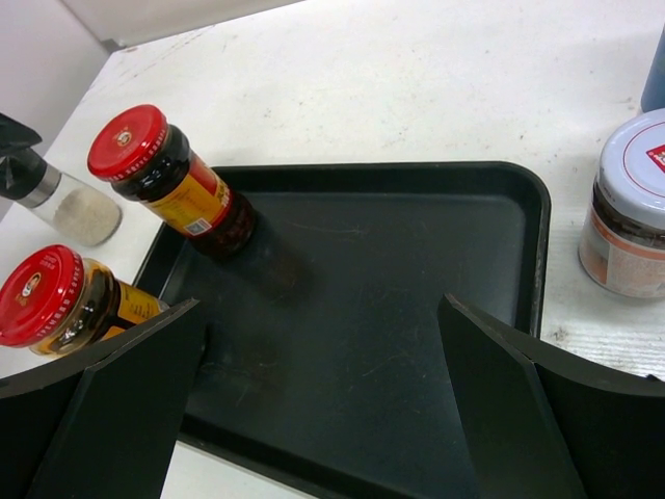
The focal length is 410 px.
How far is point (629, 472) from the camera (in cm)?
5.7
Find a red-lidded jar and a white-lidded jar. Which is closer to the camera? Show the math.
Red-lidded jar: at (141, 153), depth ≈ 27.4 cm
White-lidded jar: at (621, 244), depth ≈ 20.1 cm
Comparison: 20.1 < 27.4
Answer: white-lidded jar
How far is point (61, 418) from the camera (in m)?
0.072
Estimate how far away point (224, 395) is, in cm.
31.4
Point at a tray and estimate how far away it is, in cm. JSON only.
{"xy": [322, 392], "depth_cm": 28.6}
